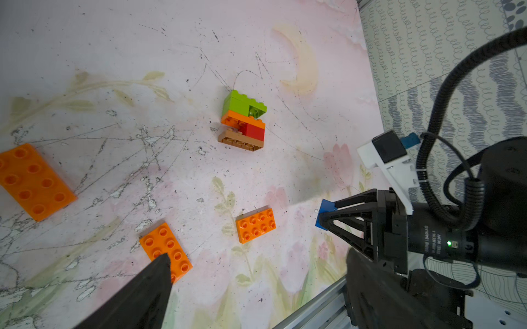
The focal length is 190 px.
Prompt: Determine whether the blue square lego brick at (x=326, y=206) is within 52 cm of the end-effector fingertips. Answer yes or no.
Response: Yes.

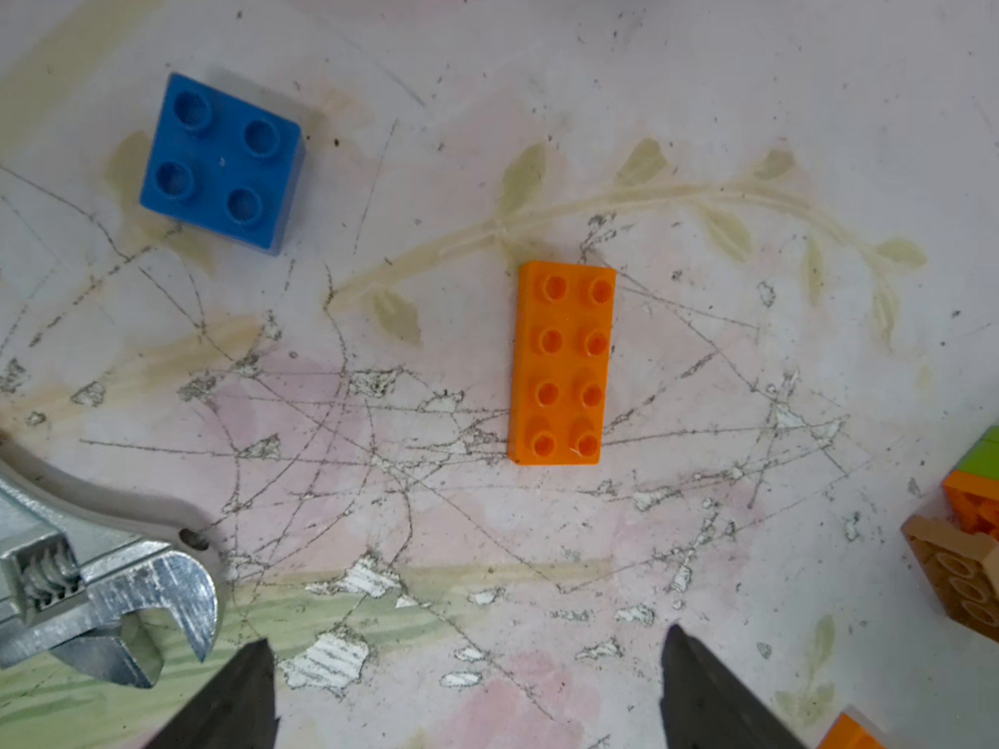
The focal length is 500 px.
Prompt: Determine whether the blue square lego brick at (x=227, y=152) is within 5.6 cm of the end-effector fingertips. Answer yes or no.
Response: No.

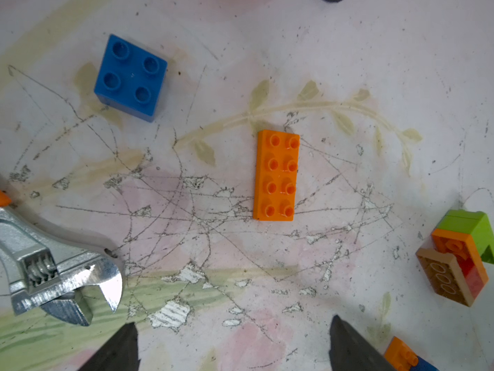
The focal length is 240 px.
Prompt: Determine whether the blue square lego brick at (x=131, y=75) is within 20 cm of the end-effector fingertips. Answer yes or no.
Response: Yes.

